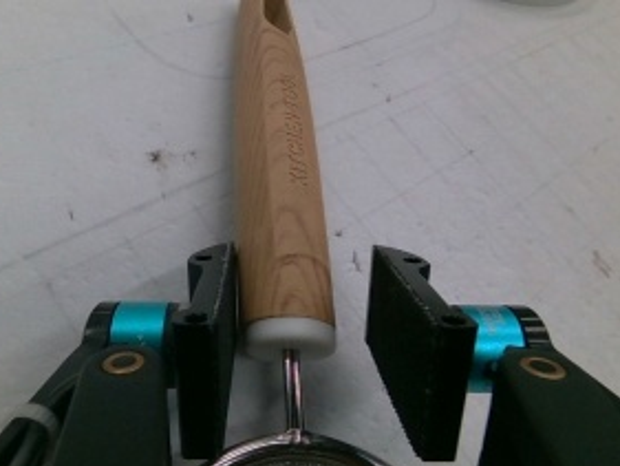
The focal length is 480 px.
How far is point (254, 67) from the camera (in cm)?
12.2
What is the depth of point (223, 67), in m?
0.147
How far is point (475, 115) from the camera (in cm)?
17.5
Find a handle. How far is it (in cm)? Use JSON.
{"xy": [279, 193], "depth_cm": 9.5}
